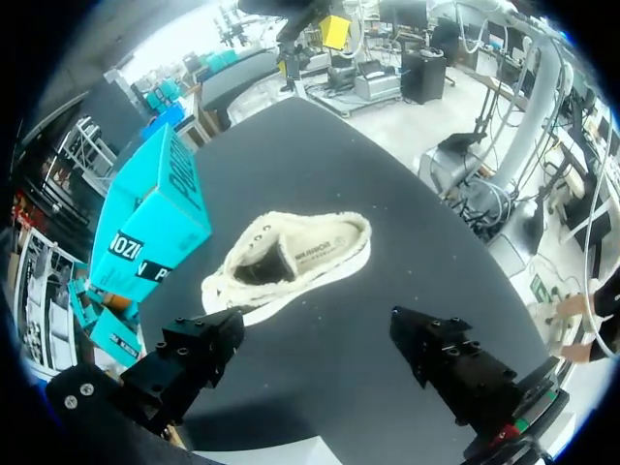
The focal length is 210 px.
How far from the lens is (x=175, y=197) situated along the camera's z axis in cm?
28.4

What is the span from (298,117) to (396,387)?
62.3cm

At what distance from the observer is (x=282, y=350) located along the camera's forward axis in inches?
10.03

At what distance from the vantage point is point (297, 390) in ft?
0.735

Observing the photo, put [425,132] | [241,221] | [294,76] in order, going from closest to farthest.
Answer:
1. [294,76]
2. [241,221]
3. [425,132]

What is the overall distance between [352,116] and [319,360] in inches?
76.10

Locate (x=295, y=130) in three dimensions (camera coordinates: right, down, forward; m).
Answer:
(-0.051, -0.274, 0.463)

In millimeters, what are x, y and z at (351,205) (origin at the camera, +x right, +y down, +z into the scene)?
(57, -54, 329)

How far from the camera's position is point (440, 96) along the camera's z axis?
159.4 centimetres

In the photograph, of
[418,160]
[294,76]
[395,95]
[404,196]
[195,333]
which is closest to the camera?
[195,333]

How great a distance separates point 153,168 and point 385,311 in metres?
0.750

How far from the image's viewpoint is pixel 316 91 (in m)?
1.879

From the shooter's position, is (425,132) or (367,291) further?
(425,132)

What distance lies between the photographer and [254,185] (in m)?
0.401

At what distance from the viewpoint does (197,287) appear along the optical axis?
0.328 metres

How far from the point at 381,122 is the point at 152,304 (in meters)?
1.932

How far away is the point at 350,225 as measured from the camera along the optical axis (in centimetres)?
26.9

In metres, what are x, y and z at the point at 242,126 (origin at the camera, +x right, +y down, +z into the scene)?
(-0.232, -0.354, 0.545)

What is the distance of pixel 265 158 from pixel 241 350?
0.392 m

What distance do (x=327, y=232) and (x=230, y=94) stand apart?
3.694ft

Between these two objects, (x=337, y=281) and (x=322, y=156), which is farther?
(x=322, y=156)

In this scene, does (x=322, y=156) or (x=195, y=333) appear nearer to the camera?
(x=195, y=333)

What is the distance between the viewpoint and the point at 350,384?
21.6 cm
